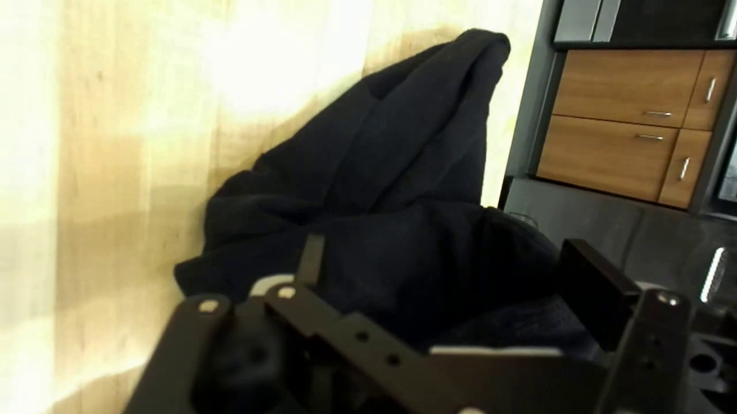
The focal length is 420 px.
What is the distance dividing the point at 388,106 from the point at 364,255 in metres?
0.074

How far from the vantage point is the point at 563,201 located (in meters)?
1.743

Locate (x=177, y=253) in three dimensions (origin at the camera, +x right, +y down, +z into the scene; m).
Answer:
(-0.084, 0.020, 0.186)

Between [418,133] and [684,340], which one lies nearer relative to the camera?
[684,340]

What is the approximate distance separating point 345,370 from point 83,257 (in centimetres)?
13.1

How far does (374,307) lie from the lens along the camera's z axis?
193mm

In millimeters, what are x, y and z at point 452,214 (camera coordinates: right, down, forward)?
(46, 4, 231)

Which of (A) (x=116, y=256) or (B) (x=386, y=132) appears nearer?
(A) (x=116, y=256)

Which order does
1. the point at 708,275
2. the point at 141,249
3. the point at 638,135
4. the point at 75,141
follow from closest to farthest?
the point at 75,141 < the point at 141,249 < the point at 708,275 < the point at 638,135

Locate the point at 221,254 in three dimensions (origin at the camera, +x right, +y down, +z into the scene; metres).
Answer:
(-0.055, 0.018, 0.157)

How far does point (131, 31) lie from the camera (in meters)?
0.156

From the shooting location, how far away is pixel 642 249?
1.524 m

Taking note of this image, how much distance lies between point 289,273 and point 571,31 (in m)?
2.275

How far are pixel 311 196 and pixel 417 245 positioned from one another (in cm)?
6.3

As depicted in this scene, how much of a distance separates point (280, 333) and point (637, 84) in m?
2.027

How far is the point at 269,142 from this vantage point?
0.665 feet

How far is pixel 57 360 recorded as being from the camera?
166 mm

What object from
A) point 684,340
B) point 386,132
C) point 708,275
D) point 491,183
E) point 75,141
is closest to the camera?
point 684,340

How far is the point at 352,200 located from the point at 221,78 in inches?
3.07

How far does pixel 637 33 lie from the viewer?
177.0 cm

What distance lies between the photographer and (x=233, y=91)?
0.613ft

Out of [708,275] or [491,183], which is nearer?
[491,183]

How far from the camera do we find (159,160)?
0.570 ft
